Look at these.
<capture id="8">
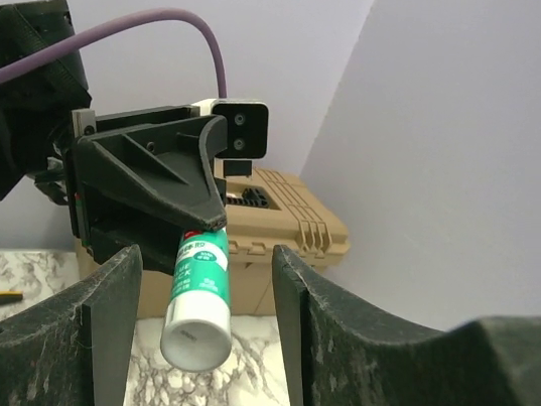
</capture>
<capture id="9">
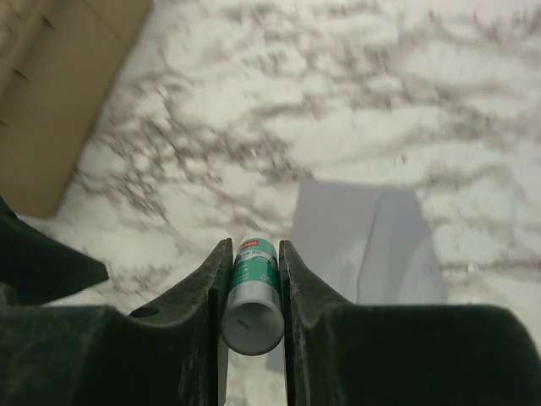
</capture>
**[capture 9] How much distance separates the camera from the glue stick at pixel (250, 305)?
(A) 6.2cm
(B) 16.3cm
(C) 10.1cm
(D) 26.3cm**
C

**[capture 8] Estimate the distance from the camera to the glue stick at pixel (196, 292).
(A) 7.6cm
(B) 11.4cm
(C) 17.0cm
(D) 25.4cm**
B

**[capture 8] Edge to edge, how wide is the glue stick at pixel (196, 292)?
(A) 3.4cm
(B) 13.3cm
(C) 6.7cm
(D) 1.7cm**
D

